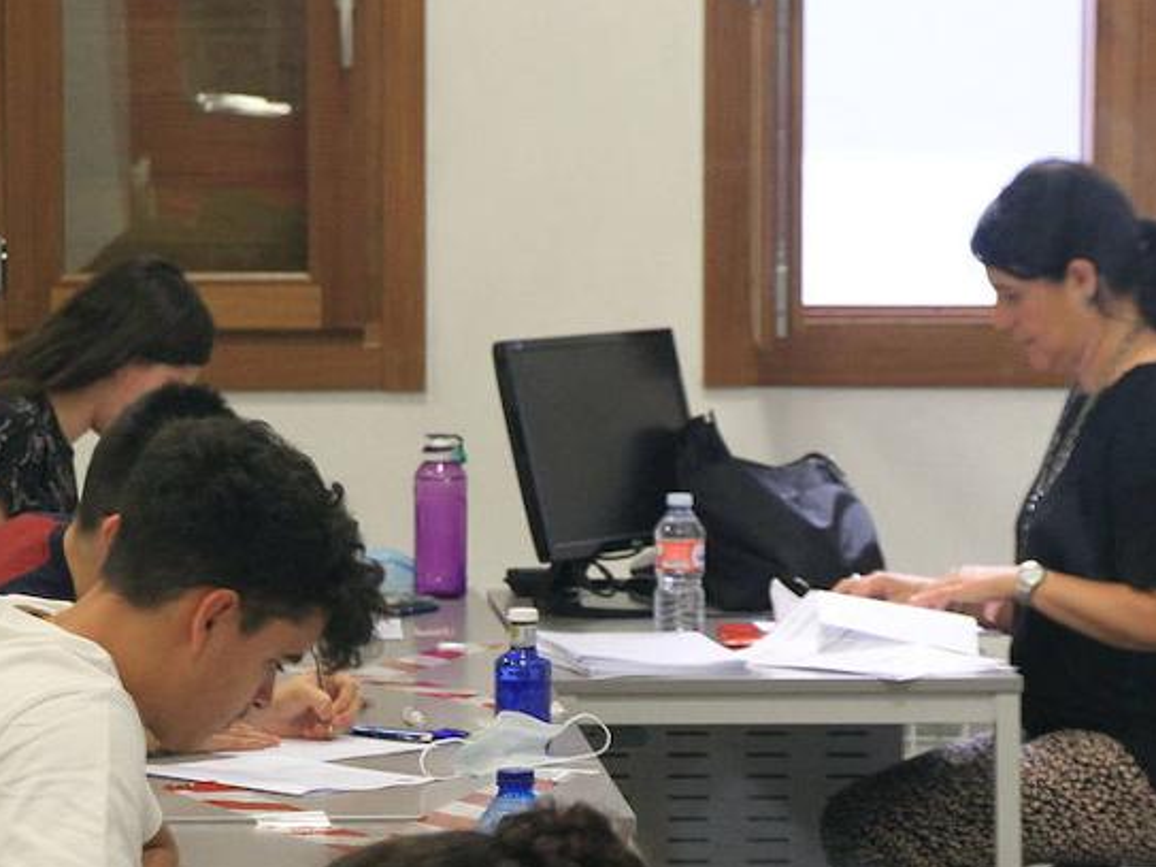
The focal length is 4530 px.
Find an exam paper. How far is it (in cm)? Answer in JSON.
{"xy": [284, 774], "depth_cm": 483.1}
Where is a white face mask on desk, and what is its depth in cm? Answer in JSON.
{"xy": [516, 744], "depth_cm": 495.7}
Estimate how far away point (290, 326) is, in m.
6.40
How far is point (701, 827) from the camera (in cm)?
627.6
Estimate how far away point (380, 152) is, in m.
6.34
